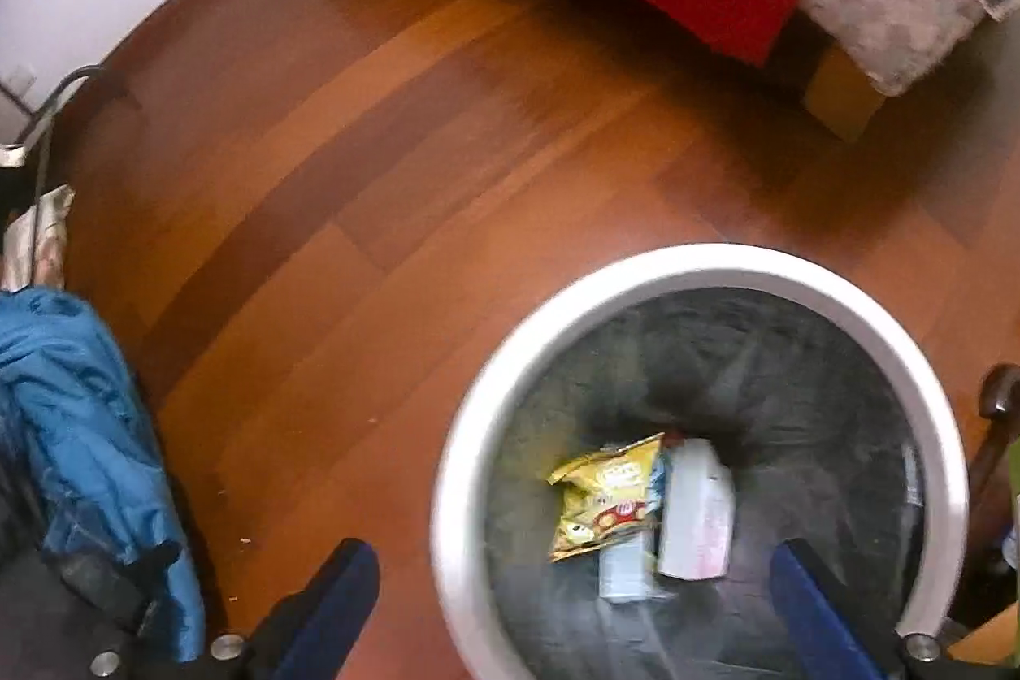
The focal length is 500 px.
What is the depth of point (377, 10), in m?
0.62
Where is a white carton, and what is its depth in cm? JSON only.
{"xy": [697, 514], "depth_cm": 38.2}
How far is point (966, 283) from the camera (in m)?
0.51
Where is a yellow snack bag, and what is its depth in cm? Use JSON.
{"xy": [603, 495], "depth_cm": 33.3}
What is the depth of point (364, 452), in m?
0.47
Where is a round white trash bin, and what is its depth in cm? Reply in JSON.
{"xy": [485, 409], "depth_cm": 19.5}
